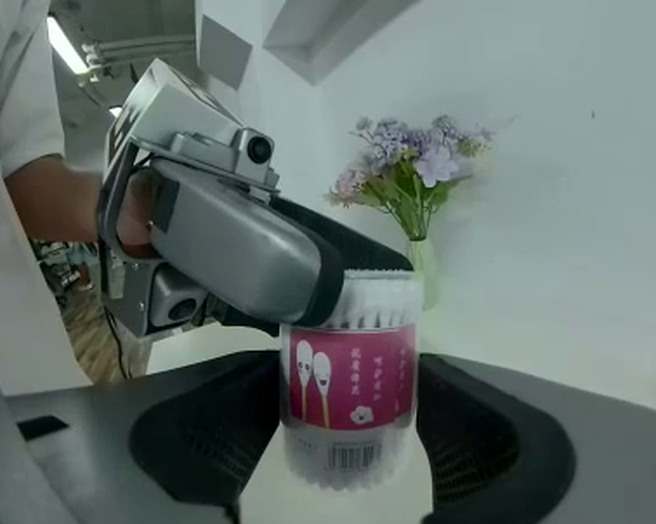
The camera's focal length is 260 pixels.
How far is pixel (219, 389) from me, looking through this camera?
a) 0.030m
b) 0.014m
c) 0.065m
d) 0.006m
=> c) 0.065m
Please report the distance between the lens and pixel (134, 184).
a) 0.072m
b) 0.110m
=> b) 0.110m
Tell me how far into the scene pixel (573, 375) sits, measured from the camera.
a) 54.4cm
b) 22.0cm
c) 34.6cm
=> b) 22.0cm
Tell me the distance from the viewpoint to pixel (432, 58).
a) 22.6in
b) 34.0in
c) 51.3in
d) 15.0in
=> d) 15.0in
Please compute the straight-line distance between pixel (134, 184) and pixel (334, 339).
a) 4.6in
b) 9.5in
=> a) 4.6in
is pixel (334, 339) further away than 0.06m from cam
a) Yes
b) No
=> a) Yes
